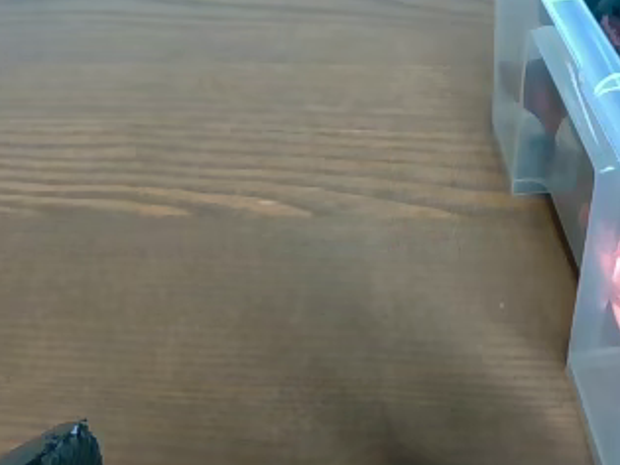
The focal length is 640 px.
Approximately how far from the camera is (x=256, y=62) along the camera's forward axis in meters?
0.428

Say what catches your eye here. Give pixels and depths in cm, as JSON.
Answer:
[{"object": "brown wooden table", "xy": [113, 168], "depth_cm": 36.3}]

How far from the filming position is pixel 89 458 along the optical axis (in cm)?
10.0

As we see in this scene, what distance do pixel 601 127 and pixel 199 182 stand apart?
0.771 ft

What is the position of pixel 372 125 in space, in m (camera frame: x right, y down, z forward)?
(0.037, -0.063, 0.371)

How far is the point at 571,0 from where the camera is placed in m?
0.188

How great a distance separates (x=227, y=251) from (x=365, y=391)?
0.329 feet

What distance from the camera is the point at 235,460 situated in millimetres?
240

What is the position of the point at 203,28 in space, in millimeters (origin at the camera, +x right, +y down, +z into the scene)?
(-74, -144, 463)

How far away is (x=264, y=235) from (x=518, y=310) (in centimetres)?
12.6

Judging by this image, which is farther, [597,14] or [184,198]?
[184,198]

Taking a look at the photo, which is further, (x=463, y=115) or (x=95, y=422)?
(x=463, y=115)

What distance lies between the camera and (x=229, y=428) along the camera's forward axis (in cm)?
24.9

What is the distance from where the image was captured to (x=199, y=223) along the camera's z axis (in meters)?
0.327

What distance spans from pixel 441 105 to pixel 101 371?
0.778 feet

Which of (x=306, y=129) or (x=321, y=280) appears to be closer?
(x=321, y=280)

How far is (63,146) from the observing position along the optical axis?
0.379m

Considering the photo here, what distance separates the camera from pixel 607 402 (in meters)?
0.205
